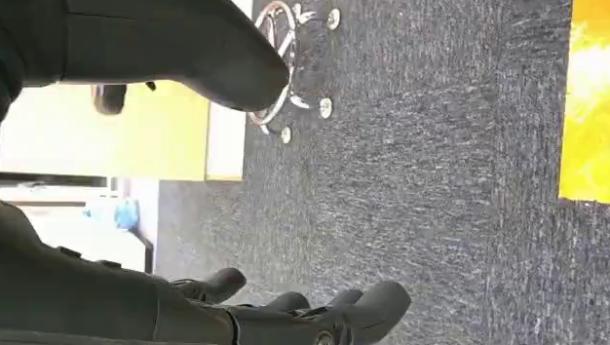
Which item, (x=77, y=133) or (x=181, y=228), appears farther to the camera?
(x=181, y=228)

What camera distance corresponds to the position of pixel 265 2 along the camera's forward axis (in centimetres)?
127.4

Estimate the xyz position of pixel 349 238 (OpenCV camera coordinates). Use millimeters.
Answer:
(96, 145, 924)

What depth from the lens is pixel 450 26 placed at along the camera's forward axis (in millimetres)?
718

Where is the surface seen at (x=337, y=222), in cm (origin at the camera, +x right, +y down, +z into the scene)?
(7.3, 11.5, 96.1)

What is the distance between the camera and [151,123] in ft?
4.280

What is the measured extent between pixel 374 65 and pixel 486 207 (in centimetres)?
37.6

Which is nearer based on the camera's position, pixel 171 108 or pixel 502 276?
pixel 502 276

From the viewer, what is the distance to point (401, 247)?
31.22 inches

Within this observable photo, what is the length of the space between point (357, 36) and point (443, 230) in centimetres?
45.8

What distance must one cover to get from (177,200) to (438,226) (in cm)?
152.0

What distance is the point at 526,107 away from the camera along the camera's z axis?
60.3 centimetres

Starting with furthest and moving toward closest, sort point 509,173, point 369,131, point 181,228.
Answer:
point 181,228, point 369,131, point 509,173

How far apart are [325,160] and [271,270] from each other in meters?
0.405

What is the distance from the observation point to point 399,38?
816mm

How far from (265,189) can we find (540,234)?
0.807 metres

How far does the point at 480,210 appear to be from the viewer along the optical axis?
65.5cm

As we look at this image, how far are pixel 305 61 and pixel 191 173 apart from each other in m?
0.568

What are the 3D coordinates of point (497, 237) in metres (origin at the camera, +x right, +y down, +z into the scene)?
(0.284, 0.096, 0.631)

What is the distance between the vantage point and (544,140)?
22.81 inches

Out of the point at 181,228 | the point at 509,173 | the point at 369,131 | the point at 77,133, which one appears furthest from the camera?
the point at 181,228

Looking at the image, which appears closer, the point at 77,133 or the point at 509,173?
the point at 509,173

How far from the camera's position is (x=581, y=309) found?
0.529 m
